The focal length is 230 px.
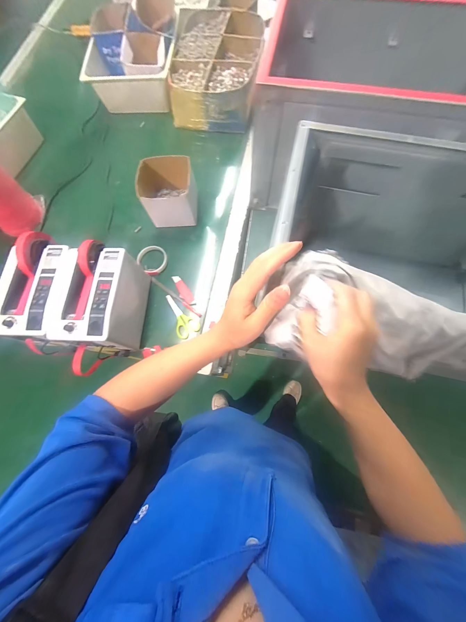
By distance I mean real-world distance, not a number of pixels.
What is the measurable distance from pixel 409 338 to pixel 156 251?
0.62 metres

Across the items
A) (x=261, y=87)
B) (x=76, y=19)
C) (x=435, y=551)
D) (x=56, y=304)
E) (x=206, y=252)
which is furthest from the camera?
(x=76, y=19)

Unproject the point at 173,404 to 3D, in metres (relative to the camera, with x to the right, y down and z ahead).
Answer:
(-0.298, 0.471, 1.137)

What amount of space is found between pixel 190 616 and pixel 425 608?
20.2 centimetres

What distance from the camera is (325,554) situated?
18.9 cm

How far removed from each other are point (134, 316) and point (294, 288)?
0.44 m

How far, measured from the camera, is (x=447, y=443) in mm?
1211

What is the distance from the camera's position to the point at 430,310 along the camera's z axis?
26.8cm

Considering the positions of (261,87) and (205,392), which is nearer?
(261,87)

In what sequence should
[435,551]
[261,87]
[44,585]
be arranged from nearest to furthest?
[44,585] → [435,551] → [261,87]

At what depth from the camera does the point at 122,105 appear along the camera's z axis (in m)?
0.78

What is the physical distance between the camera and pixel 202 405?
1.20 m

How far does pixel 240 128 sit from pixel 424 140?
2.011 feet

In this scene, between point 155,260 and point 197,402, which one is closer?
point 155,260

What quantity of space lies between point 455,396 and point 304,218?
1.37m

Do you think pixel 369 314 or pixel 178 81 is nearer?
pixel 369 314

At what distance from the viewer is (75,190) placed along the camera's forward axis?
75.2 centimetres

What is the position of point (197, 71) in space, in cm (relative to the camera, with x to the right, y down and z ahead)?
(-11.5, -77.1, 73.0)

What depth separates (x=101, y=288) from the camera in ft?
1.56

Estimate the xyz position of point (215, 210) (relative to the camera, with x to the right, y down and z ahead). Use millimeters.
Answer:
(-55, -310, 701)

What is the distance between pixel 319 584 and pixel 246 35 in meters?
1.31

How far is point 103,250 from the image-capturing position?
19.98 inches

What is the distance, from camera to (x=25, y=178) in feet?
2.57
